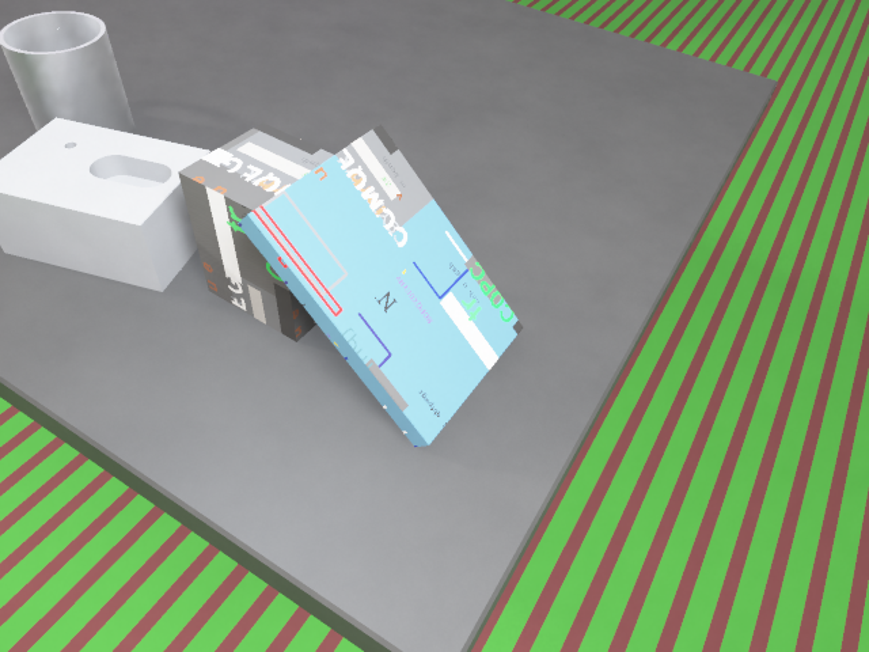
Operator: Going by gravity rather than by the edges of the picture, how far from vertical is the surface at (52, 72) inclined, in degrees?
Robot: 0
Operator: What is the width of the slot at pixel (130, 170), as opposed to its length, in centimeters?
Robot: 2.6
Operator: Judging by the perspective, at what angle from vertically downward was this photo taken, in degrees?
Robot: 43
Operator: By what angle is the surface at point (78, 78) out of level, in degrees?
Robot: 90
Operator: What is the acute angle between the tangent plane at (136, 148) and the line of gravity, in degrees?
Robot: 90
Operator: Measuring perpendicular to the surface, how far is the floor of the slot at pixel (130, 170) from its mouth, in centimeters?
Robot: 1.5
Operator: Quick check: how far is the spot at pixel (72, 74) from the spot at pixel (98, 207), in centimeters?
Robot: 14.4
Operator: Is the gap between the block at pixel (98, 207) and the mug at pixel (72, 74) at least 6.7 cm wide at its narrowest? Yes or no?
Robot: No
